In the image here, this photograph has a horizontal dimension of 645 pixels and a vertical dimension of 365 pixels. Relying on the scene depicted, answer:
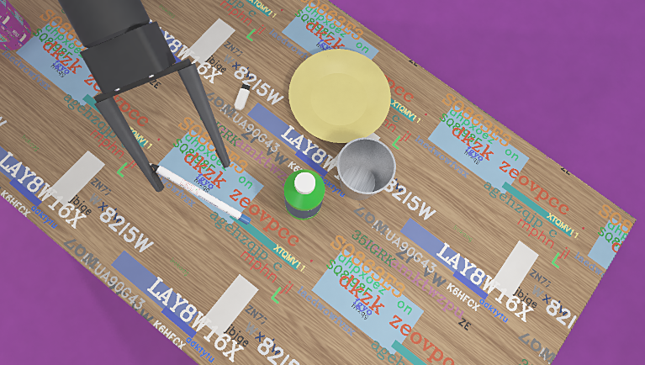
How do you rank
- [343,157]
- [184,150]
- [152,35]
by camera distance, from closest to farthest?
[152,35] < [343,157] < [184,150]

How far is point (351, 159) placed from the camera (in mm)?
831

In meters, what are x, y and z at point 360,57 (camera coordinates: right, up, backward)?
(0.069, 0.227, -0.900)

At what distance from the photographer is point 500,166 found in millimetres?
881

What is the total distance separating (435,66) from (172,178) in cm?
132.0

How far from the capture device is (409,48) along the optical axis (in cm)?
165.9

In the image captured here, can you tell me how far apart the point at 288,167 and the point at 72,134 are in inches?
14.71

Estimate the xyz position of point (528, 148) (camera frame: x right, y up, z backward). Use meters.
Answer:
(0.371, 0.061, -0.894)

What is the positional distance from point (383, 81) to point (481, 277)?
378 mm

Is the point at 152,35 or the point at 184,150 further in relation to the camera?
the point at 184,150

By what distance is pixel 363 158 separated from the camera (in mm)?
835

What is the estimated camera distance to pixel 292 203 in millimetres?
749

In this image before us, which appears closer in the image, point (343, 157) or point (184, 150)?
point (343, 157)

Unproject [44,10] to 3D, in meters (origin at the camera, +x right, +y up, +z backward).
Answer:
(-0.509, 0.315, -0.910)

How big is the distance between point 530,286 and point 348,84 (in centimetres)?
46.6

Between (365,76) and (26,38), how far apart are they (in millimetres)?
605

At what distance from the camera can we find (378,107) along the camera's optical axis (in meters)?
0.883

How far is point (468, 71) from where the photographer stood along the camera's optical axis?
164.9cm

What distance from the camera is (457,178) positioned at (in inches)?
34.29

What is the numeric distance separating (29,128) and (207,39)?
0.341 m

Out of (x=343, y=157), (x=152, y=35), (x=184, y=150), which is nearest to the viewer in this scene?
(x=152, y=35)

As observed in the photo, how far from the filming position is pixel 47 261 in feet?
4.629
